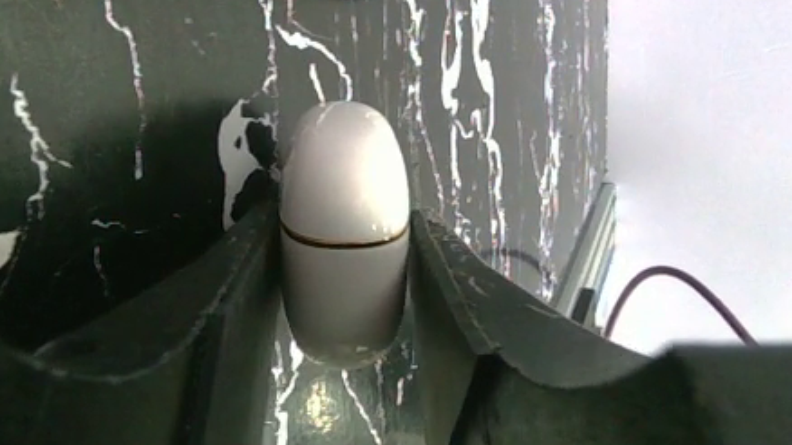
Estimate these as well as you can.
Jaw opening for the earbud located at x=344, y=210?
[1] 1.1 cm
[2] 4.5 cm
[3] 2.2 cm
3
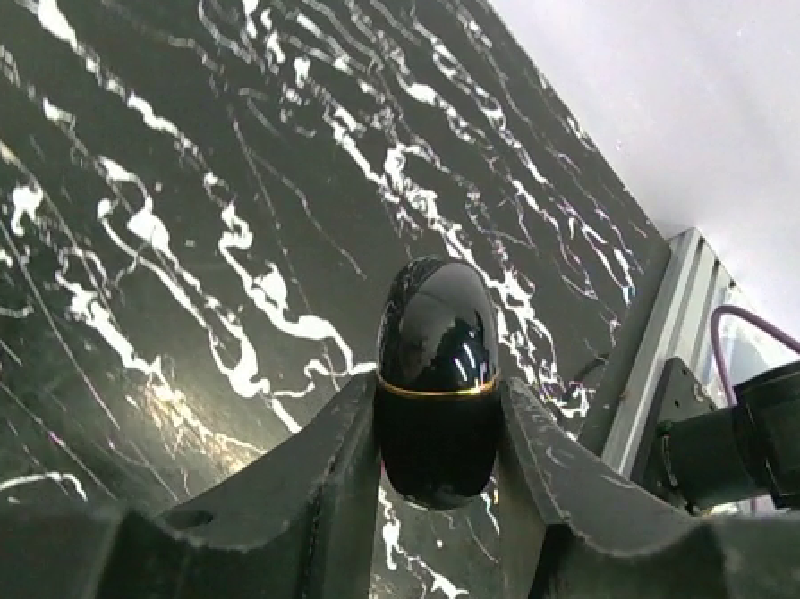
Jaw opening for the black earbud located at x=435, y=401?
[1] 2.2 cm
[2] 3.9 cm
1
